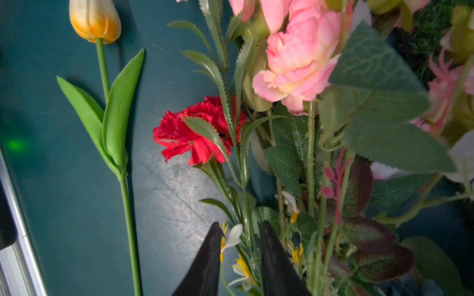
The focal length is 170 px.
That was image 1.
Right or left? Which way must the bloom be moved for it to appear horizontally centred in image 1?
Right
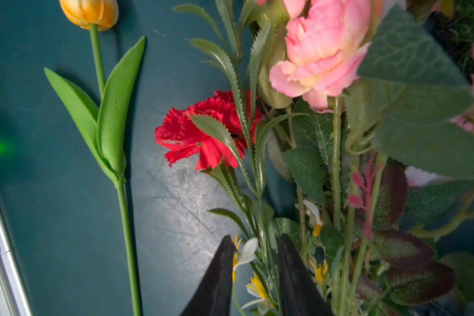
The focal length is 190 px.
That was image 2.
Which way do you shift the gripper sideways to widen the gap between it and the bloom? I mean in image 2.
Right
